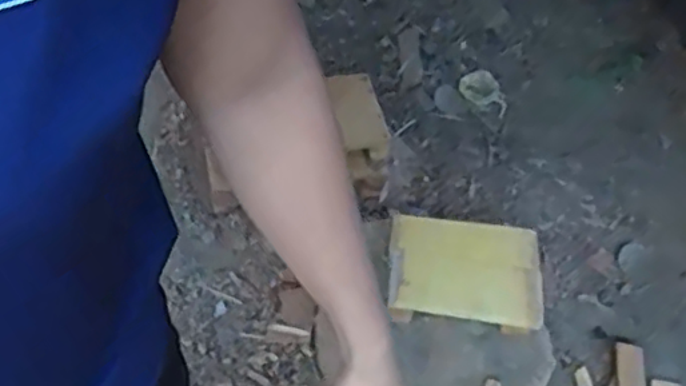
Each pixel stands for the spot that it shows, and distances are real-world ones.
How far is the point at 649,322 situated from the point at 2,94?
1.598 m

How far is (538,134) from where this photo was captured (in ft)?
6.642

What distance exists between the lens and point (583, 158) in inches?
77.56

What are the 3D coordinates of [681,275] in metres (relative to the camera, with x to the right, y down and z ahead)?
(0.716, 0.175, 1.645)

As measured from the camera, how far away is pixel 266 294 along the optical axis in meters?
1.506

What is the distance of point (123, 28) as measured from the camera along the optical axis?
19.6cm

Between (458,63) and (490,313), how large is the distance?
2.956 ft

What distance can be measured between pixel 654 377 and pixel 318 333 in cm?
65.4

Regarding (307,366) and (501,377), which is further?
(307,366)

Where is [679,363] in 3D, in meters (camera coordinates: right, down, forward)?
(0.658, 0.334, 1.519)

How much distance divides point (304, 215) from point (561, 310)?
1277 millimetres

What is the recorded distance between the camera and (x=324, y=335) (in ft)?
4.652

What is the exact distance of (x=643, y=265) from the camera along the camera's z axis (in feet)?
5.485

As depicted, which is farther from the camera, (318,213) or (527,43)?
(527,43)

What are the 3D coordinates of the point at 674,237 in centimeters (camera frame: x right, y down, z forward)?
(73.1, 9.7, 171.2)

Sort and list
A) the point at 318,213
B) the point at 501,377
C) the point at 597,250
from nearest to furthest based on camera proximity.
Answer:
the point at 318,213, the point at 501,377, the point at 597,250

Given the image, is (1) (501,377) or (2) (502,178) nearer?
(1) (501,377)

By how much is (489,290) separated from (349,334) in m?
0.848

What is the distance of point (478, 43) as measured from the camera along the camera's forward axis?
216.3 centimetres

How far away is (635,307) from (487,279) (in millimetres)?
473

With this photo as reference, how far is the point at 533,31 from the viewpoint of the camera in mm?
2118

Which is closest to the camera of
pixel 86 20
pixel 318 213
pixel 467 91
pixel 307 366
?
pixel 86 20

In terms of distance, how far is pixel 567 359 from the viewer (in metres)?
1.525
